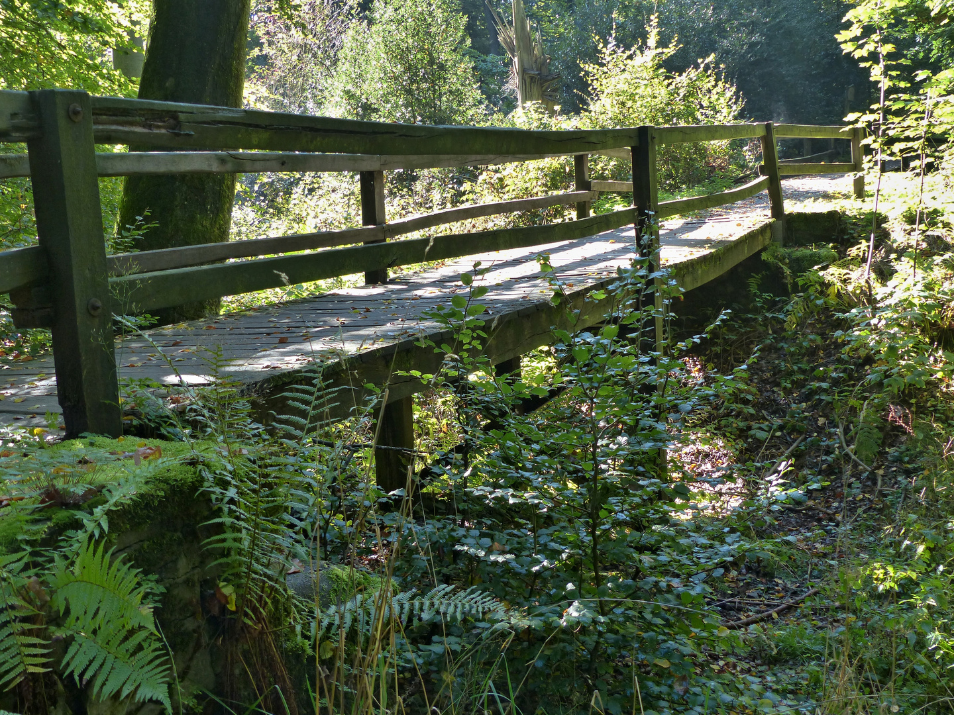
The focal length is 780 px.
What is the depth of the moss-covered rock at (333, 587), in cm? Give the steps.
Edges: (287, 573), (376, 588)
Physical span ≈ 28.3 cm
Span in the image = √((376 - 287)² + (588 - 573)²) = 90 px
Depth = focal length · physical span / span in the image = 780 · 28.3 / 90 = 245.3 cm
